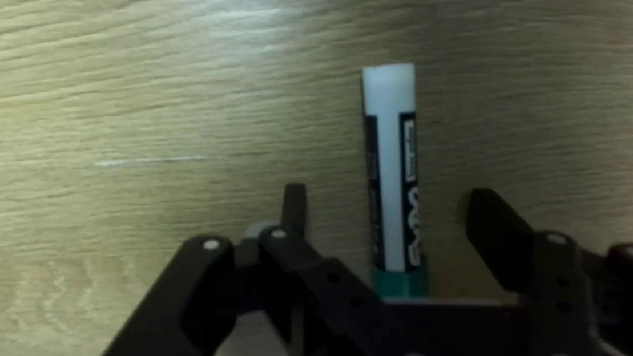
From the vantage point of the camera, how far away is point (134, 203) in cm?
17.4

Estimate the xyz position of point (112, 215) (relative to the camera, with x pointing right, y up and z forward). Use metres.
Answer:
(-0.086, -0.016, 0.175)

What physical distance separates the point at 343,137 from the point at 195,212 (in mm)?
70

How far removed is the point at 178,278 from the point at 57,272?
11.2 cm

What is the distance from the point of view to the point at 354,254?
18.6 cm

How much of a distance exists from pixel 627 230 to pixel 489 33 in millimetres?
109

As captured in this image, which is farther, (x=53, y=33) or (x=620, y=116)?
(x=620, y=116)

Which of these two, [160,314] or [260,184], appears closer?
[160,314]

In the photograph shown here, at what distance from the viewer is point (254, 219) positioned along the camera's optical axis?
180mm

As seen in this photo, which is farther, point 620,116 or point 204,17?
point 620,116

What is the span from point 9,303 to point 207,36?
14.5 cm

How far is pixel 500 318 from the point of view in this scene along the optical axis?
0.094 metres

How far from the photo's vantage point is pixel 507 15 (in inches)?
6.62

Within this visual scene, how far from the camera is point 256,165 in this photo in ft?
0.572

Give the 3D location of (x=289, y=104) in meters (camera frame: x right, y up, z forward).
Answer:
(-0.011, 0.030, 0.170)

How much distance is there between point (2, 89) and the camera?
0.527ft

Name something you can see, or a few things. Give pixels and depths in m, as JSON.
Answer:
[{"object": "marker", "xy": [392, 174], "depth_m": 0.166}]

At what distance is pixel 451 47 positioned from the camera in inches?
6.67
